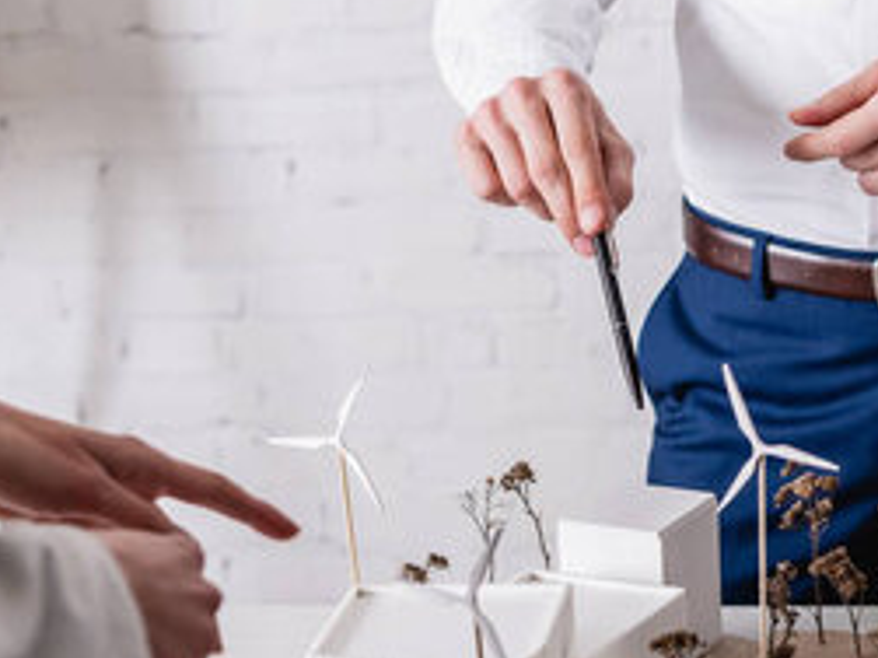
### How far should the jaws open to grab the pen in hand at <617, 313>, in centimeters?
Roughly 1.0 centimeters.

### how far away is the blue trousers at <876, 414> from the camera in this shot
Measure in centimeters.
Roughly 270.2 centimeters.

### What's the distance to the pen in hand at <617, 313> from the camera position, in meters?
Roughly 2.273 meters.

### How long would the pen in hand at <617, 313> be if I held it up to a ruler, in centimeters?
Roughly 12.3 centimeters.

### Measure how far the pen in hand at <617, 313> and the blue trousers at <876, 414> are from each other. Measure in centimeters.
Roughly 47.2 centimeters.

